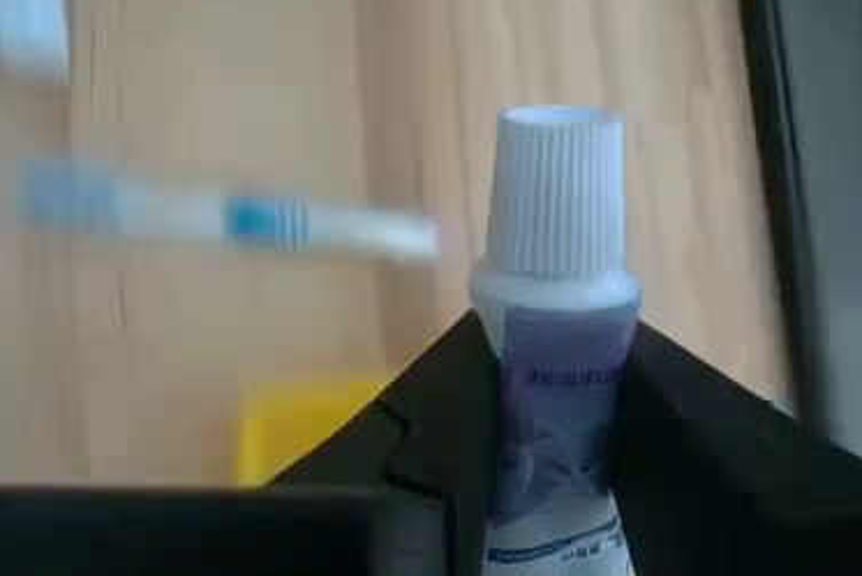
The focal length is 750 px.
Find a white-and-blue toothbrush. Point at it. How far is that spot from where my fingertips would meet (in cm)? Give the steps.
Where the fingertips would meet: pixel (562, 338), depth ~ 10.9 cm
White-and-blue toothbrush: pixel (84, 197), depth ~ 25.1 cm
Ahead = object depth - fingertip depth = 25.1 - 10.9 = 14.2 cm
Right of the fingertips ~ -14.7 cm
Down from the fingertips ~ -2.3 cm
Total distance = sqrt(ahead**2 + right**2 + down**2) = sqrt(14.2**2 + (-14.7)**2 + (-2.3)**2) = 20.6 cm
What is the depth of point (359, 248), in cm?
30.7
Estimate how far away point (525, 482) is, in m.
0.094
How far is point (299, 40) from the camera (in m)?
0.304
